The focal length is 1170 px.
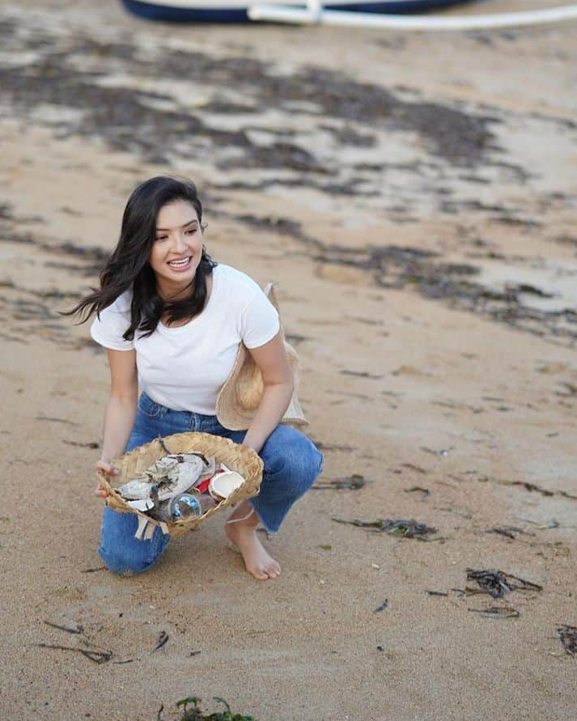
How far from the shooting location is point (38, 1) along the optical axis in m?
14.3

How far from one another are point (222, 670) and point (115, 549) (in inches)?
20.5

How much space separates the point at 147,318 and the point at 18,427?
1.15 metres

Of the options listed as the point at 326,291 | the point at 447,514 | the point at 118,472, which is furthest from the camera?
the point at 326,291

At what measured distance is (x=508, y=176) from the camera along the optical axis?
29.4 ft

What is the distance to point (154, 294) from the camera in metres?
3.22

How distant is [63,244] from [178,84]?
4.64 meters

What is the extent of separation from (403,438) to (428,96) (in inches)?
287

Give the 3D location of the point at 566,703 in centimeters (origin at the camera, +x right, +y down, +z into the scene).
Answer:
(69, 85, 294)

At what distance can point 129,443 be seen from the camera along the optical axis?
3484 millimetres

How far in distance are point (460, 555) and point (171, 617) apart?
97cm

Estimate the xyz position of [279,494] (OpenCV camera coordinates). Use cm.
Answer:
(-3, 39, 339)

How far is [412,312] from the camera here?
6003 millimetres

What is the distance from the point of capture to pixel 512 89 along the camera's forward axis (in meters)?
11.8

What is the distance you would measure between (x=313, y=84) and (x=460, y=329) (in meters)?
5.92

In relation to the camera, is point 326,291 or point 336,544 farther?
point 326,291

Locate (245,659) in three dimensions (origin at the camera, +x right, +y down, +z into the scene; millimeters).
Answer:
(-110, 765, 2990)

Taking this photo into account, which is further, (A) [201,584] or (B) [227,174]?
(B) [227,174]

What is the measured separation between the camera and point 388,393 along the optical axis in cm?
493

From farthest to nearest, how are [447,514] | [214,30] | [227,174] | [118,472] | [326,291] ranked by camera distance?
[214,30], [227,174], [326,291], [447,514], [118,472]

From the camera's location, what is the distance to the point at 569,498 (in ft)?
13.4

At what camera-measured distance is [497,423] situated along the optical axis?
15.5 feet

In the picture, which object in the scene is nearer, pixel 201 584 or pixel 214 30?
pixel 201 584
